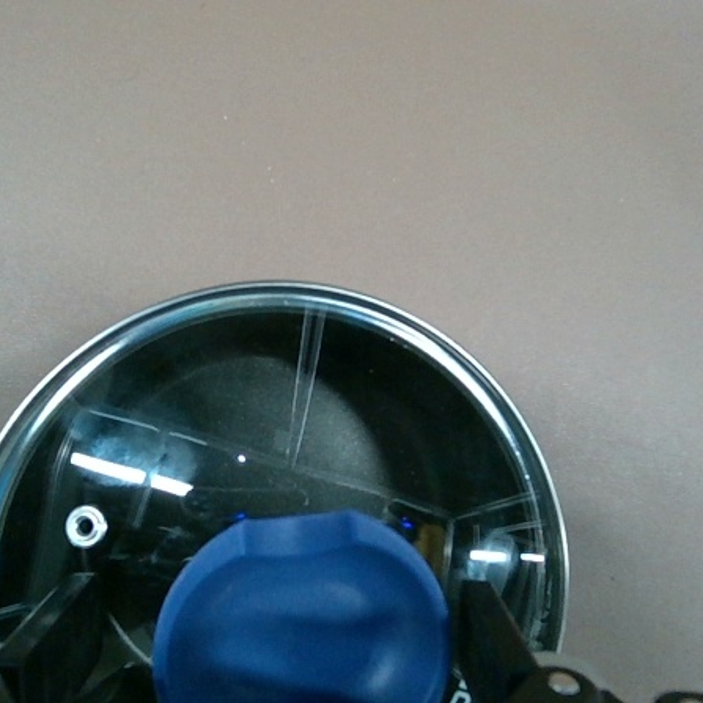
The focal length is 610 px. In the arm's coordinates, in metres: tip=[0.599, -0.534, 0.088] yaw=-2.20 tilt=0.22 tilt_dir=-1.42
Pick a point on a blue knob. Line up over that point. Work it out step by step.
Blue knob: at (302, 629)
Going straight down, the gripper lands at: (281, 614)
Gap right in the picture ≈ 0.001 m
Gap up in the picture ≈ 0.008 m (as if seen from straight overhead; perspective puts the point's pixel below the landing spot)
Picture right, in the arm's axes = (cos(yaw), sin(yaw)) = (cos(-2.20), sin(-2.20)) = (-0.589, -0.808)
Picture up, in the arm's axes = (-sin(yaw), cos(yaw)) = (0.808, -0.589)
Move = gap right × picture right + gap up × picture up = 0.001 × (-0.589, -0.808) + 0.008 × (0.808, -0.589) = (0.006, -0.006) m
New position = tip + move = (0.599, -0.534) + (0.006, -0.006) = (0.605, -0.540) m
Length of the move = √(0.006² + (-0.006)²) = 0.008 m
Lined up already (within 0.02 m)? 0.008 < 0.02, so yes
